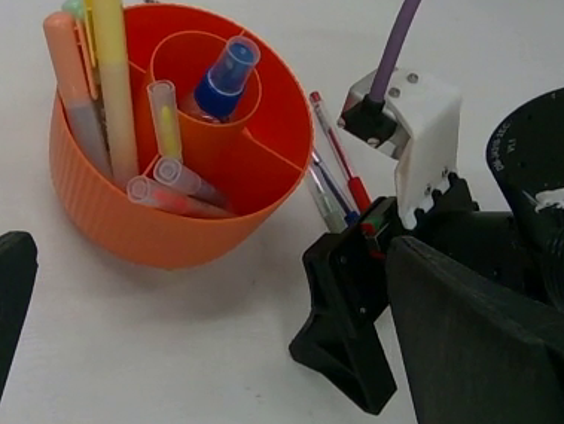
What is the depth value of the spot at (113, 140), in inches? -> 11.7 in
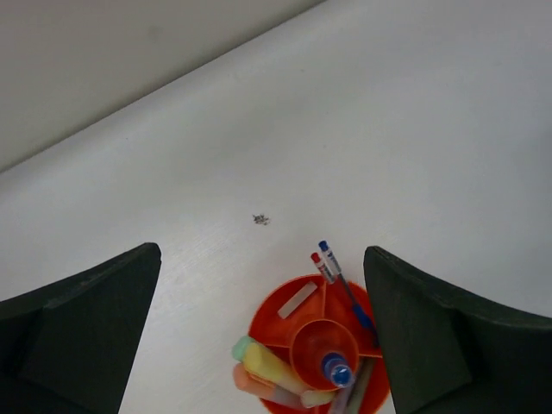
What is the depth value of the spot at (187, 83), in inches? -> 20.0 in
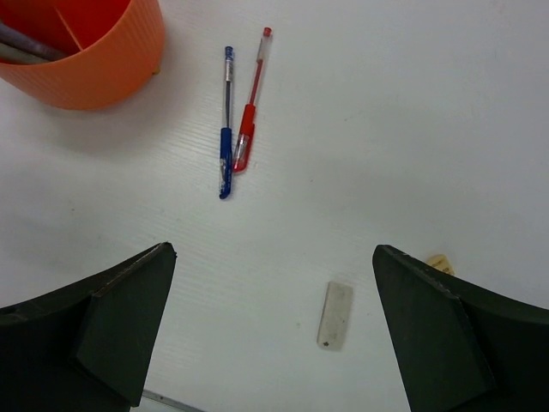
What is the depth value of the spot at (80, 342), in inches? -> 3.1 in
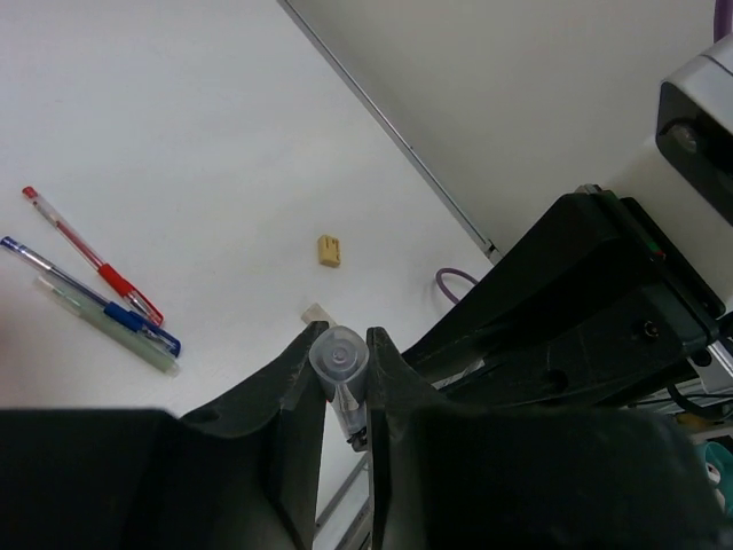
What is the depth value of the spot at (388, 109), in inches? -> 31.5 in
